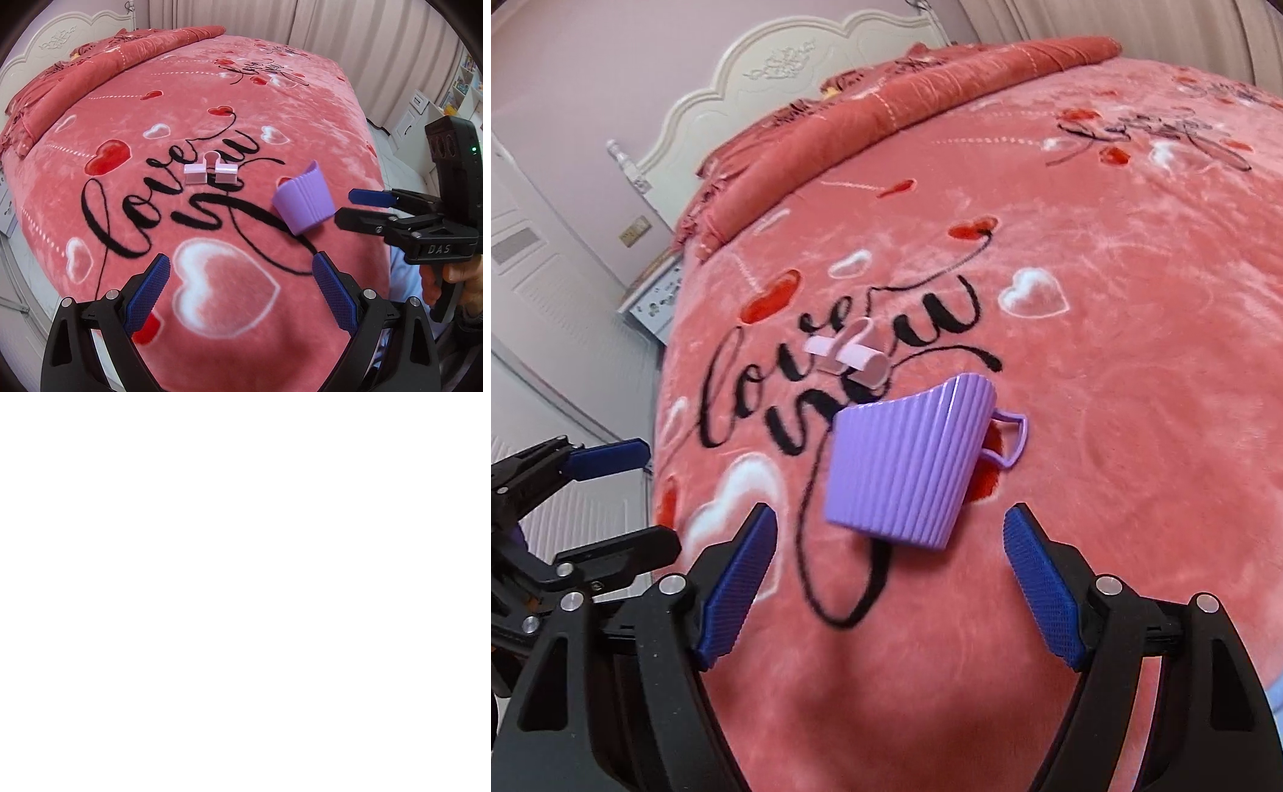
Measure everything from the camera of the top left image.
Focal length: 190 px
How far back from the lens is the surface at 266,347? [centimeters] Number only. 13.7
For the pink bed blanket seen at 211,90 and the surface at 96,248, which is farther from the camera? pink bed blanket seen at 211,90
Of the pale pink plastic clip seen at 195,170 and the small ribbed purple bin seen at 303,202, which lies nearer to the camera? small ribbed purple bin
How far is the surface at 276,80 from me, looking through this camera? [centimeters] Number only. 46.0
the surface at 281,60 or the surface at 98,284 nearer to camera surface at 98,284
